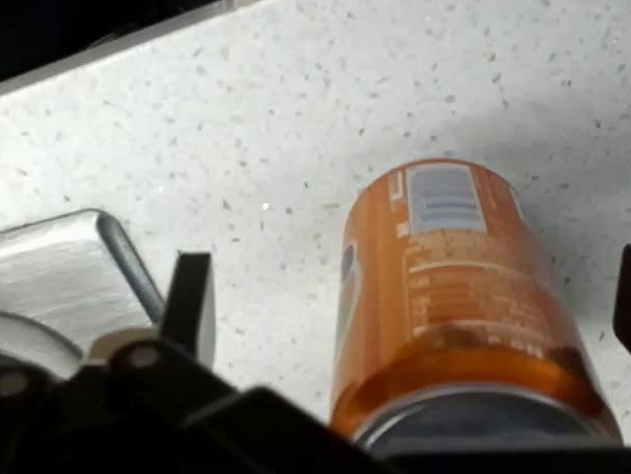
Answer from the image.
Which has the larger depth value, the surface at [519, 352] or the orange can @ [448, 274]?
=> the orange can @ [448, 274]
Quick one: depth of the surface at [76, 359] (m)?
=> 0.269m
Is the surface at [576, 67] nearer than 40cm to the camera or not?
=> yep
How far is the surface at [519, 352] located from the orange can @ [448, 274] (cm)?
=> 2.8cm
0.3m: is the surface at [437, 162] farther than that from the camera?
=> nope
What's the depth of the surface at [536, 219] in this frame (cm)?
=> 23.2cm
